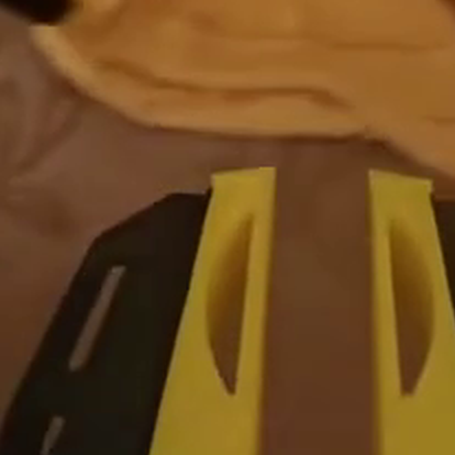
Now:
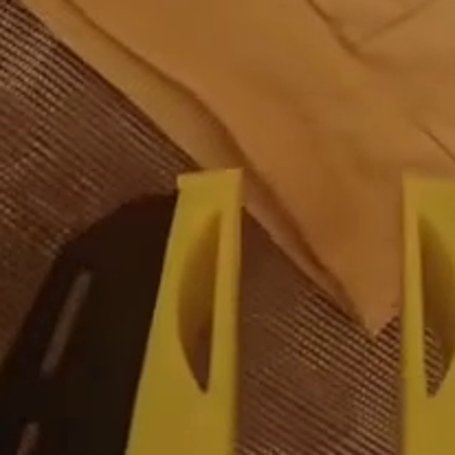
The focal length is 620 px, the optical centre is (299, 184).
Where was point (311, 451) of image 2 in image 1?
out of view
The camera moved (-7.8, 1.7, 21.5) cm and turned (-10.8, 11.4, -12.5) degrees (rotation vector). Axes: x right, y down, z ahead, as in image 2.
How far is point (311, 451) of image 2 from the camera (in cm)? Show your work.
Match in image 1: out of view, so can't triangulate
Depth: about 21.4 cm
